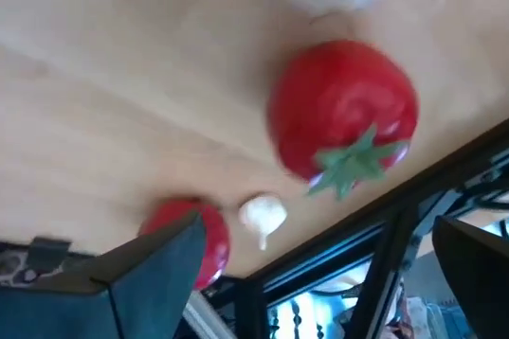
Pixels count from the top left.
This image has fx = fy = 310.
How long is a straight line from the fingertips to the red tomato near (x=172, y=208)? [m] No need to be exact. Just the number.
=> 0.15
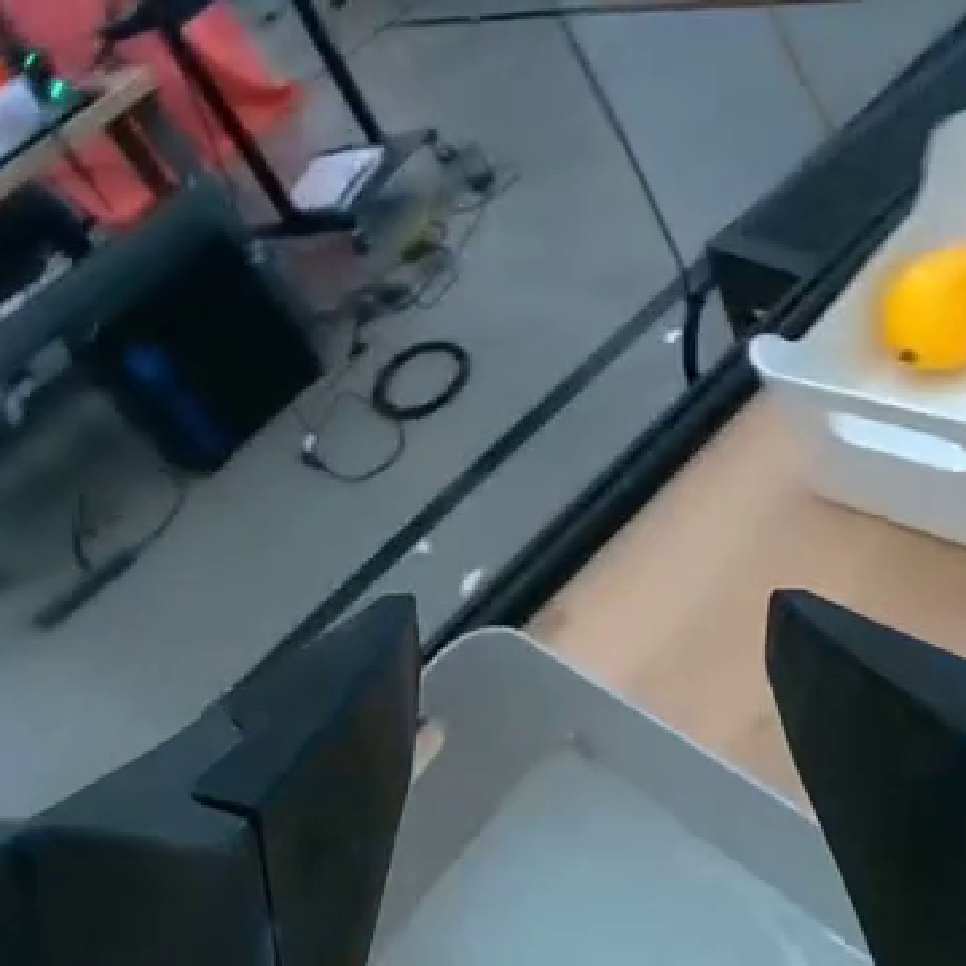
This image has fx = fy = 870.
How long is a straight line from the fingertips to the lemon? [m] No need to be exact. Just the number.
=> 0.35
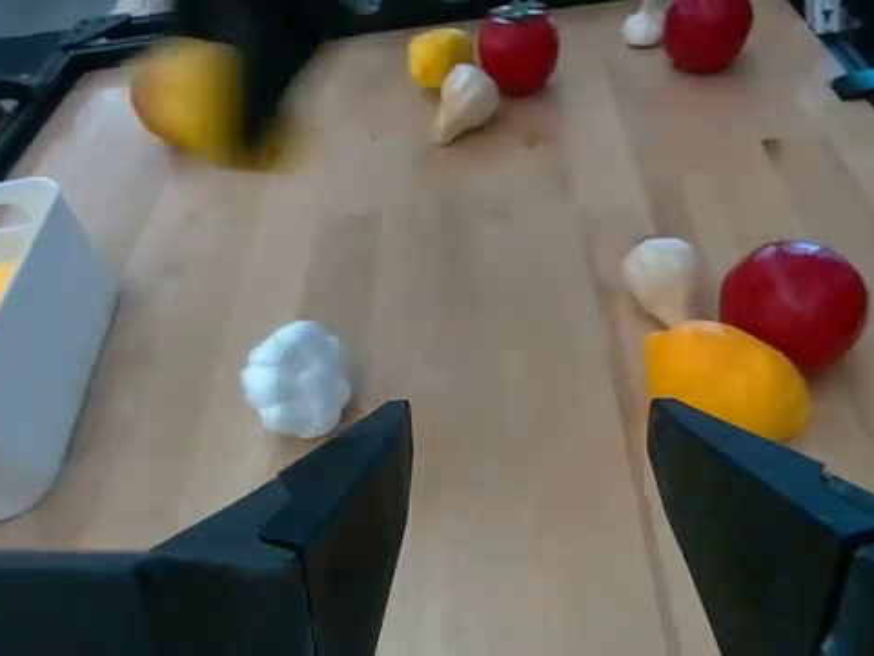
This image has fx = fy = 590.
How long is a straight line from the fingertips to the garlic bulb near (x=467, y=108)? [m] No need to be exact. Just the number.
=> 0.40
